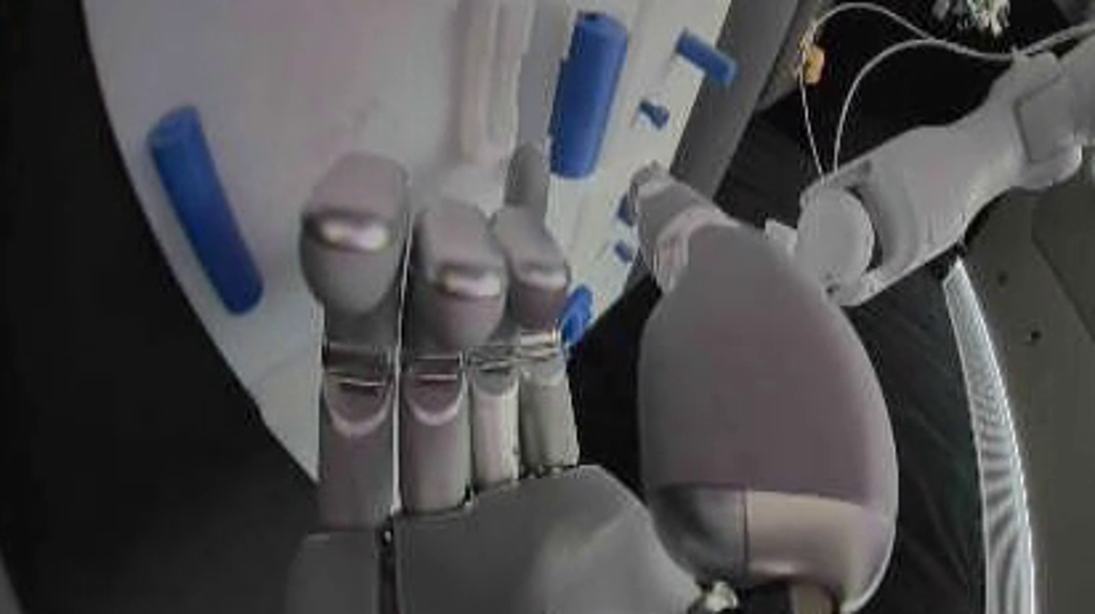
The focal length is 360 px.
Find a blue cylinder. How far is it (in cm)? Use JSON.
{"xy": [596, 59], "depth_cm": 13.1}
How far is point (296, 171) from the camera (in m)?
0.089
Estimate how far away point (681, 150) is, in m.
0.386
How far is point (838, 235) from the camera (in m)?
0.273
